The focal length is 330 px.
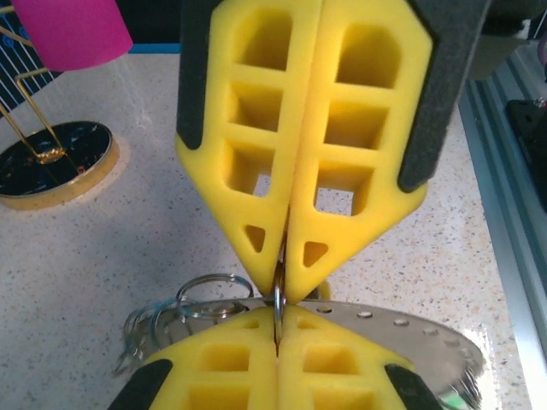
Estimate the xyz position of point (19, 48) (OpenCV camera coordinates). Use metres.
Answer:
(-0.434, -0.267, 0.562)

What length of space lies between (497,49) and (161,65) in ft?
2.101

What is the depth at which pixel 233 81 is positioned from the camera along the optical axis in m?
0.064

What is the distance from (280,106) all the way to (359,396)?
0.187ft

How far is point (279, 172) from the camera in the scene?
0.066 metres

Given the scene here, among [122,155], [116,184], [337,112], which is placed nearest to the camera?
[337,112]

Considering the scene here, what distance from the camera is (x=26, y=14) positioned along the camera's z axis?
0.269 m

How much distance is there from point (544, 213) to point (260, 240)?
358 millimetres

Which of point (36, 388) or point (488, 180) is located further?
point (488, 180)

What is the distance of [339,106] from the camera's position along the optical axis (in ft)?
0.206

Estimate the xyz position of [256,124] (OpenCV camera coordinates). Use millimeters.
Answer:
(-4, -19, 79)

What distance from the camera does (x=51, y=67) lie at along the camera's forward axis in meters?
0.297

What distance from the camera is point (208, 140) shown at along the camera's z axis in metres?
0.068

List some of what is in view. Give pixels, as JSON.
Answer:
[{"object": "keyring", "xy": [410, 337]}]

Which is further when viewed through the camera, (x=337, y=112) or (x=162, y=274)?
(x=162, y=274)

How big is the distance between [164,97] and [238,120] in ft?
1.704

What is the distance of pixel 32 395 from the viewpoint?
0.245m

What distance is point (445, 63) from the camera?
0.056m
